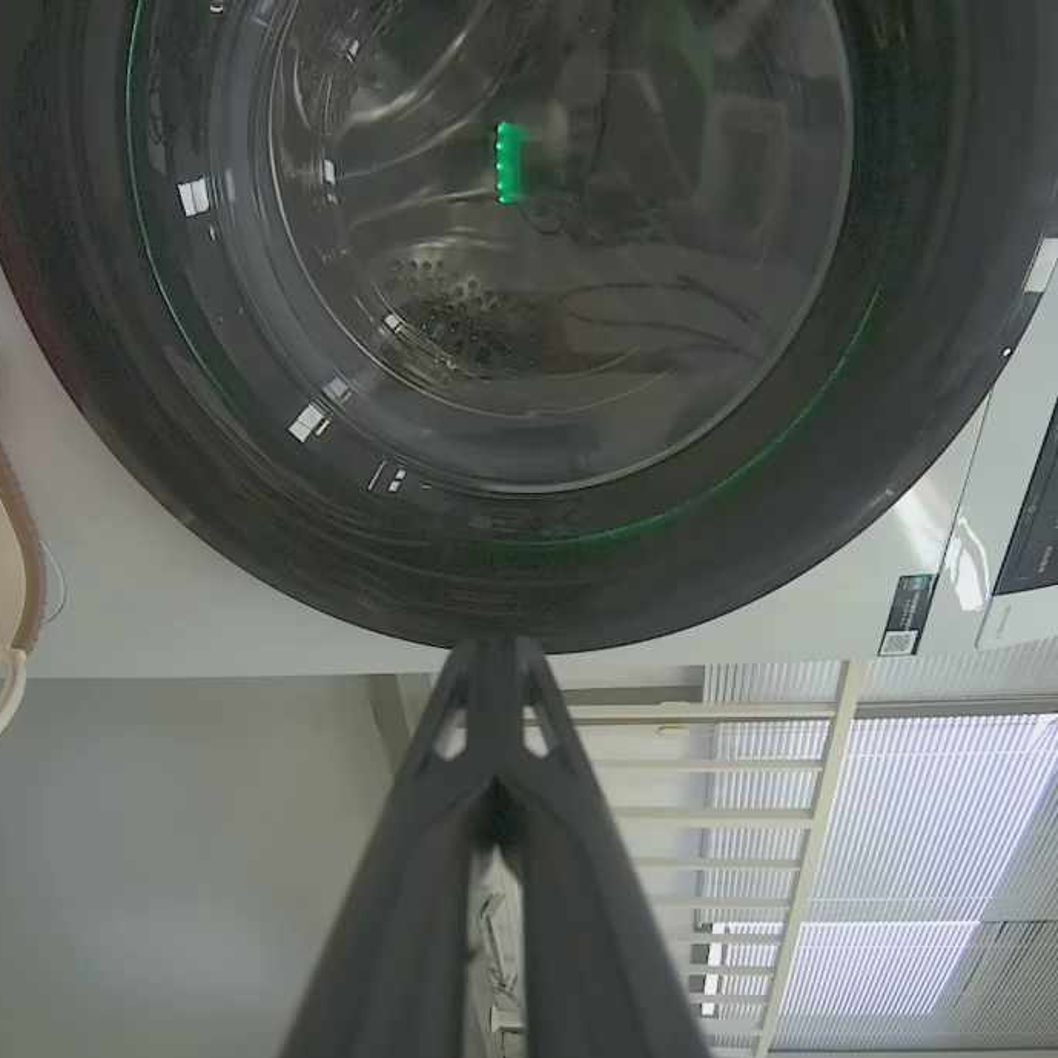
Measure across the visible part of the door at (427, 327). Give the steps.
Physical size ~ 46.2 cm
Edge pixels: (29, 327), (1021, 327)
Apparent size = 1021 - 29 = 992 px
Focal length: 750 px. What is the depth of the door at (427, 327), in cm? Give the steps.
Distance from the camera = focal length * physical size / apparent size = 750 * 46.2 / 992 = 34.9 cm
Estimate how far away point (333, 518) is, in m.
0.416
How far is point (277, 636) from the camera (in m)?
0.513
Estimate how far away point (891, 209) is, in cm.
32.8
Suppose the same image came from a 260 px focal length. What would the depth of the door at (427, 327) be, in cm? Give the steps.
Distance from the camera = focal length * physical size / apparent size = 260 * 46.2 / 992 = 12.1 cm
